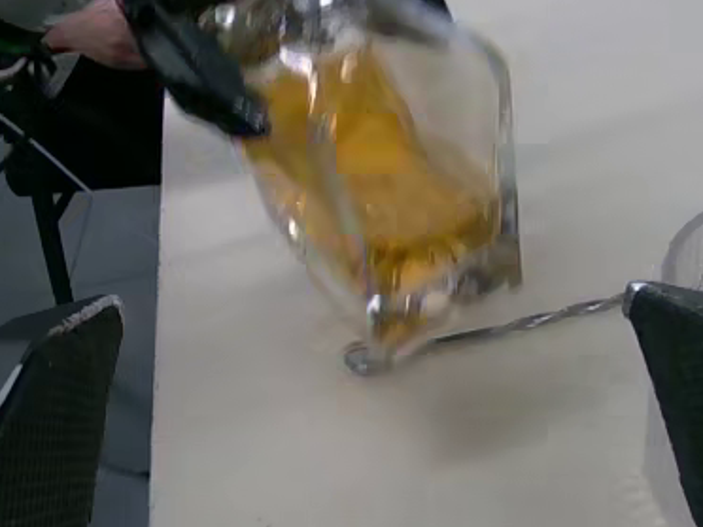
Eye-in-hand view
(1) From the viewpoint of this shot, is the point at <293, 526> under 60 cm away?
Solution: yes
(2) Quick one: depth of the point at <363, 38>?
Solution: I'd estimate 17.8 cm.
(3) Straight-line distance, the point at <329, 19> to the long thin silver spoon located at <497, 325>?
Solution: Just about 16.8 cm.
